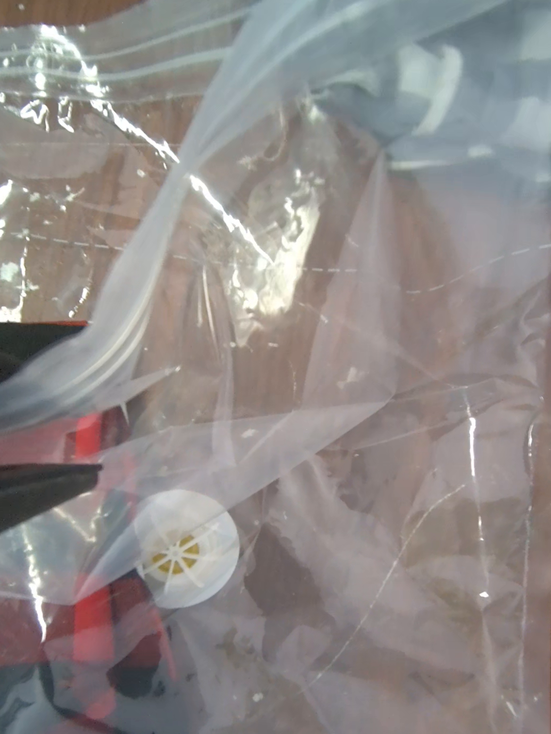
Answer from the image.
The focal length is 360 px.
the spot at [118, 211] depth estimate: 0.220 metres
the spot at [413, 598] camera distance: 0.203 metres
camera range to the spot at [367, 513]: 0.209 metres
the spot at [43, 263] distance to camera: 0.203 metres
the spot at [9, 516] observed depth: 0.062 metres
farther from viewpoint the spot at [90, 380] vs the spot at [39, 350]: the spot at [90, 380]
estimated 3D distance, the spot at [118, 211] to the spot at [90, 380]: 0.123 metres
